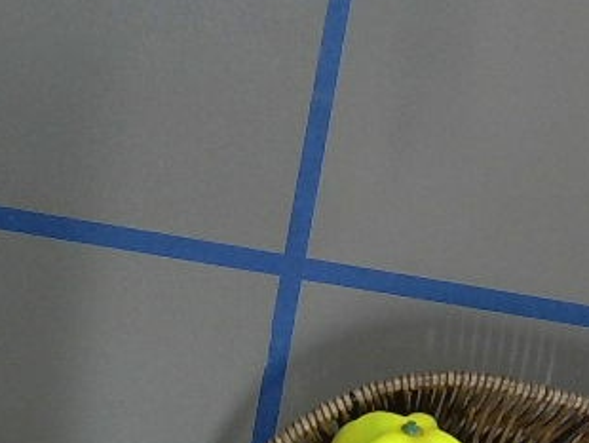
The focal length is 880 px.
I want to know how far the spot at (240, 350) is from the camera. In centimetres, please. -> 39.2 centimeters.
Using depth, how far is the spot at (236, 94) from the spot at (327, 375) in centimetres? -> 13.4 centimeters.
The spot at (211, 10) is less than 20 centimeters from camera, true? Answer yes or no. -> No.
How far away from the viewer does the spot at (73, 440) sit in centimetres? -> 38.2 centimeters.
i need the depth for the spot at (335, 421)
In centimetres, please. -> 36.0 centimeters.
i need the depth for the spot at (295, 375)
In centimetres, please. -> 39.5 centimeters.
Say whether the spot at (236, 94) is located less than 20 centimeters from the camera that shot this. Answer yes or no. -> No.
Let me know the depth of the spot at (327, 375). In centimetres, please. -> 39.7 centimeters.
